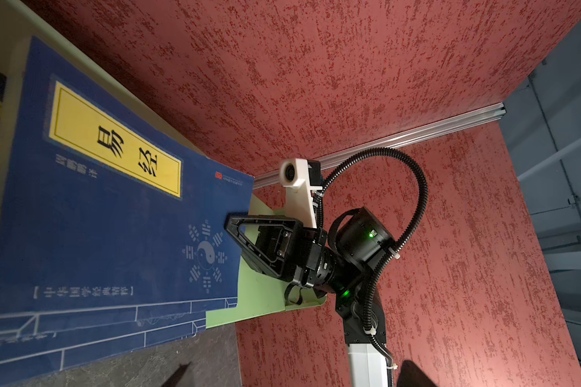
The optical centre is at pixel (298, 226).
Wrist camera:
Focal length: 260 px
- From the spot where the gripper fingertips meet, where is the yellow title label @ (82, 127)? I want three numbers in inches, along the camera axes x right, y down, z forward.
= (-4.5, -4.0, 1.7)
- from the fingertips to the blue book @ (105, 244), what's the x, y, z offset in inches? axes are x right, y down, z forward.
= (-4.2, -1.6, 1.9)
